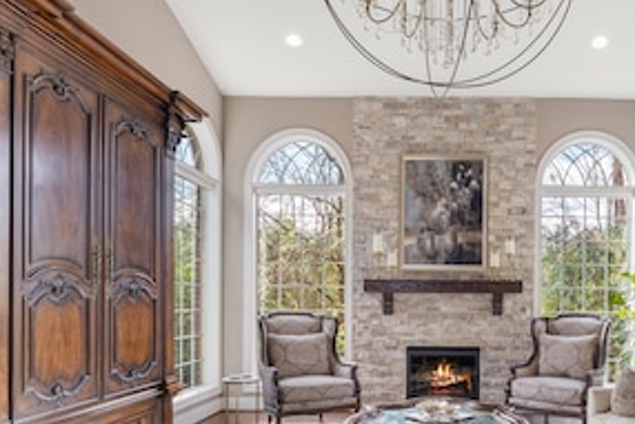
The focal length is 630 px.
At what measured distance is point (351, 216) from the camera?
6723 millimetres

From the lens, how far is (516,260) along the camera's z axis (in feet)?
20.8

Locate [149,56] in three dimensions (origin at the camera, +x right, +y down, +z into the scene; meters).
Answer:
(-1.24, -1.18, 5.52)

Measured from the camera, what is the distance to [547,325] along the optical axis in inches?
226

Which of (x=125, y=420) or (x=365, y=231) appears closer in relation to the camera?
(x=125, y=420)

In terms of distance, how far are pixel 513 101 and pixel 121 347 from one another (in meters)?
4.68

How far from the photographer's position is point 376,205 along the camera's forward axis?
263 inches

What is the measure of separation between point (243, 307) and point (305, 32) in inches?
112

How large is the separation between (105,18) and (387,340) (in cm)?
373

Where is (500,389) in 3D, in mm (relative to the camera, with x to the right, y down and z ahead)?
(1885, 1825, 6138)

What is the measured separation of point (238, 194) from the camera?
23.1 ft

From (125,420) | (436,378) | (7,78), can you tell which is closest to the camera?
(7,78)

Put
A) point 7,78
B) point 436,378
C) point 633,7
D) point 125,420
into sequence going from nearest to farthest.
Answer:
point 7,78, point 125,420, point 633,7, point 436,378

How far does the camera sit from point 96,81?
359 centimetres

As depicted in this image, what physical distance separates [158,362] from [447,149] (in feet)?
12.5

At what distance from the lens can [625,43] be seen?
557 centimetres

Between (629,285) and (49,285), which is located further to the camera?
(629,285)

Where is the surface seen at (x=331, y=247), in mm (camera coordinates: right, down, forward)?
(195, 404, 6922)

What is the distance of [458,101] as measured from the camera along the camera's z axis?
666 centimetres

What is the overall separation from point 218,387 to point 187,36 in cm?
338

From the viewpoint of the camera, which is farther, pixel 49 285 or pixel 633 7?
pixel 633 7

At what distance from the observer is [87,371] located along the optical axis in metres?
3.34

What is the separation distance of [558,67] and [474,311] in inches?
100
